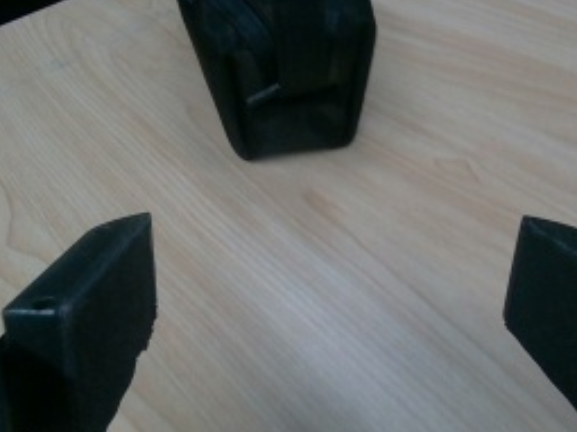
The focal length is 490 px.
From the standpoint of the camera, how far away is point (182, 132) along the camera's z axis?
0.249 metres

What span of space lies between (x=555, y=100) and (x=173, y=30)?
23.1cm

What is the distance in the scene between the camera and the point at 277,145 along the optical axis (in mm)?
226

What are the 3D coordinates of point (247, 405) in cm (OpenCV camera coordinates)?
(-1.3, 6.0, 15.5)

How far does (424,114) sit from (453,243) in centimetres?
8.3

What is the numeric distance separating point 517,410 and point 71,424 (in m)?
0.134

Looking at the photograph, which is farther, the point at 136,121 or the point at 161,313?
the point at 136,121

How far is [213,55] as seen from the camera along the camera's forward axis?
19.2 centimetres

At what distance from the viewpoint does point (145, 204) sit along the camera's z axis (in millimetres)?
217

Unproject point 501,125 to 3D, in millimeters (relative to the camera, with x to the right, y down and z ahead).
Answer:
(103, -44, 240)

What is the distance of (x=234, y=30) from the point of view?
189 mm

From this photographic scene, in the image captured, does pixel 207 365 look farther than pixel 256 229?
No

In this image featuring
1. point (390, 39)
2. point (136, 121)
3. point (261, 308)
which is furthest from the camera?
point (390, 39)

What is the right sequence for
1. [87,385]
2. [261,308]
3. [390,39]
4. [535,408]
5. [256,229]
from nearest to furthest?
1. [87,385]
2. [535,408]
3. [261,308]
4. [256,229]
5. [390,39]

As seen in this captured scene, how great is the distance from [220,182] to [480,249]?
0.114 metres

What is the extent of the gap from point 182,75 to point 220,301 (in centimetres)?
15.7

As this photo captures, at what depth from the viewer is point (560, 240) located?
8.5 centimetres

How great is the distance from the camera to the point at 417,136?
23.8cm

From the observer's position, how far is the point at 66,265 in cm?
7.5

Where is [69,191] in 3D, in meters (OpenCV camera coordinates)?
(-0.101, -0.011, 0.225)

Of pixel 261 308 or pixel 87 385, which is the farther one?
pixel 261 308

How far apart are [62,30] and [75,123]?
111mm

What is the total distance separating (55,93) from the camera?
280mm
